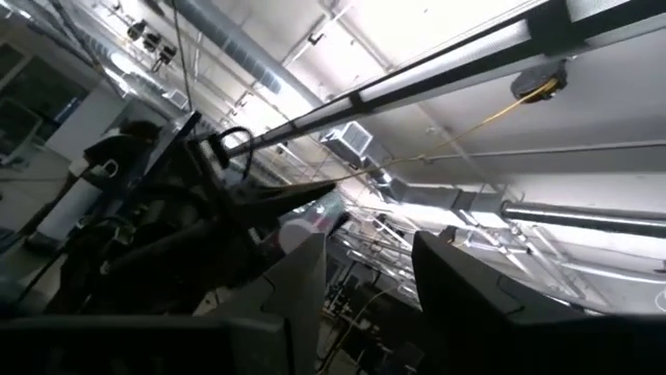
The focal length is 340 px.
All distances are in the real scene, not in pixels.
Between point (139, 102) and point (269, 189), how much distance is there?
551.4 centimetres

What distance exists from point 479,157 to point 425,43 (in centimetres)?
145.1

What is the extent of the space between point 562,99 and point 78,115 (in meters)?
5.43

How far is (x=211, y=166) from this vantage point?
0.25 m

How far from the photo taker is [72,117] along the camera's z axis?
4421 millimetres

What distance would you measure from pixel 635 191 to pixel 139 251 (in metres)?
3.38

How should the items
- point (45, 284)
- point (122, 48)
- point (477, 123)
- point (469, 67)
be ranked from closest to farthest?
point (45, 284)
point (469, 67)
point (477, 123)
point (122, 48)

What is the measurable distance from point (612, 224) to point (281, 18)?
3.19m

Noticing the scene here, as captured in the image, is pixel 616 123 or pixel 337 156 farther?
pixel 337 156

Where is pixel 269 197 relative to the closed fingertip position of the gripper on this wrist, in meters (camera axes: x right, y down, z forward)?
(-0.066, -0.012, 0.168)

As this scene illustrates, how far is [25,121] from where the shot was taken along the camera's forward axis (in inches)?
164.60

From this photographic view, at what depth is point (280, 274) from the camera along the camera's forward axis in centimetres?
7.5

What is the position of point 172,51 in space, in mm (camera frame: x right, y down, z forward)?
(-1840, -1539, 3738)

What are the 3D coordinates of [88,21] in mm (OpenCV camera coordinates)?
(-2858, -1936, 3847)

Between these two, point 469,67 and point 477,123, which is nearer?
point 469,67

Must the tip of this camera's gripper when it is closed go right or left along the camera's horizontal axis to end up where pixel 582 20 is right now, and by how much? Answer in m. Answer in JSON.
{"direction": "right", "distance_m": 0.736}

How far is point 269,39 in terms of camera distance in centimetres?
293.5

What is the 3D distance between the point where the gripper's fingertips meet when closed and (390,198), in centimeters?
429.4

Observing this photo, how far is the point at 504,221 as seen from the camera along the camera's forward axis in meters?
3.46

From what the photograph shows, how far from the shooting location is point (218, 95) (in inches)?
160.14

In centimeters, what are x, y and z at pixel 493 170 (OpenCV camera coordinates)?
(150.4, -18.8, 324.6)

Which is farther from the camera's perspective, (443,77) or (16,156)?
(16,156)

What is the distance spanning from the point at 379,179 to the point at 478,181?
125.2 centimetres

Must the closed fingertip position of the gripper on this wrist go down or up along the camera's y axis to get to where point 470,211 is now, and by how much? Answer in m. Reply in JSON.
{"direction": "down", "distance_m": 0.216}

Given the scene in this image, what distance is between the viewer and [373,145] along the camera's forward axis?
383.5 cm

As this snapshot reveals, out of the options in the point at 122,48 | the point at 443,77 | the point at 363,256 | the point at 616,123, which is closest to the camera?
the point at 443,77

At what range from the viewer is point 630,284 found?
3.45m
